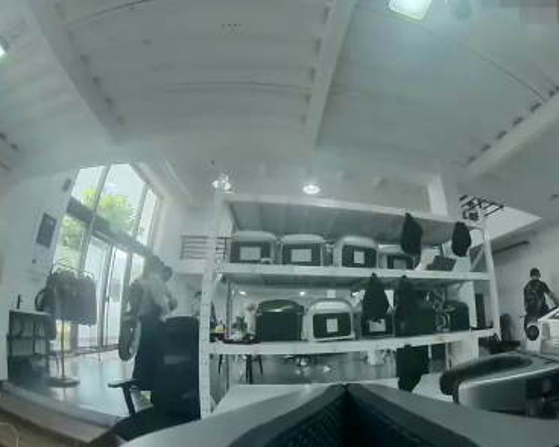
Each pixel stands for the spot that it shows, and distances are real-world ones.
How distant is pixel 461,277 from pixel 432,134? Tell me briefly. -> I get 4.9 feet.
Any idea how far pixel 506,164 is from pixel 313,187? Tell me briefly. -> Around 10.5 feet.
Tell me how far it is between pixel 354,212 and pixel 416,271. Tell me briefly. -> My estimate is 1.8 feet.
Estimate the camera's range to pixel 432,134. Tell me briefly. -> Close to 6.3 feet.
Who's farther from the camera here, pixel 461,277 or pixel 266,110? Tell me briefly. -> That's pixel 266,110.
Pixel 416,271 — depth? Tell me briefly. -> About 3.9 feet from the camera.
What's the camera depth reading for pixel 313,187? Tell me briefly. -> The depth is 14.6 feet.
